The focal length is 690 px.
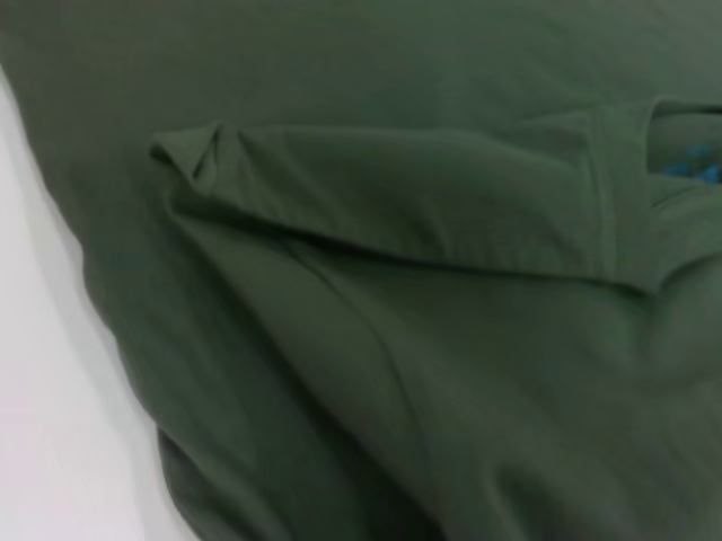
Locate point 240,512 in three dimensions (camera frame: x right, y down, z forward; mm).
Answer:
(-32, 68, 197)

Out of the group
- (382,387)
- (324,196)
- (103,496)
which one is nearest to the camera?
(103,496)

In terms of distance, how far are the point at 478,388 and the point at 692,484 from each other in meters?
0.083

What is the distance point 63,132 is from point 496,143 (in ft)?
0.594

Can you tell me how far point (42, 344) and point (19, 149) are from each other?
0.262ft

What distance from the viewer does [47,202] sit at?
0.786 ft

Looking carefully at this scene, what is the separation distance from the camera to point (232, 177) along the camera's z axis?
256 millimetres

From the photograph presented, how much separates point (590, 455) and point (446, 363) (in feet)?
0.191

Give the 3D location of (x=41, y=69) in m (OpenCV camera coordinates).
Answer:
(-0.122, -0.080, 0.271)

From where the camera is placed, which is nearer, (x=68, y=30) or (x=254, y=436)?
(x=254, y=436)

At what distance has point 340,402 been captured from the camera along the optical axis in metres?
0.220

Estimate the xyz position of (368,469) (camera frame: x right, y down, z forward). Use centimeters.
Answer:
(0.5, 6.1, 21.4)

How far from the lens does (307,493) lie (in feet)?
0.677

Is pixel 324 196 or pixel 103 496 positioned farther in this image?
pixel 324 196

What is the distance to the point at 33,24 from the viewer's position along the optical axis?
11.13 inches

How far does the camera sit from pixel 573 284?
0.283 metres

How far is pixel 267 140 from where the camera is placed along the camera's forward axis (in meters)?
0.269

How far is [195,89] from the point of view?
0.287 metres

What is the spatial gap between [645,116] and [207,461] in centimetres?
28.5

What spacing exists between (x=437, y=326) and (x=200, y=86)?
141mm

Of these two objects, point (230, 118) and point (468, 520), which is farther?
point (230, 118)

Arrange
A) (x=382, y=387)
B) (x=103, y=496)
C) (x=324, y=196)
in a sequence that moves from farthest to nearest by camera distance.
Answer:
(x=324, y=196), (x=382, y=387), (x=103, y=496)

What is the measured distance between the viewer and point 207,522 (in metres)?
0.194
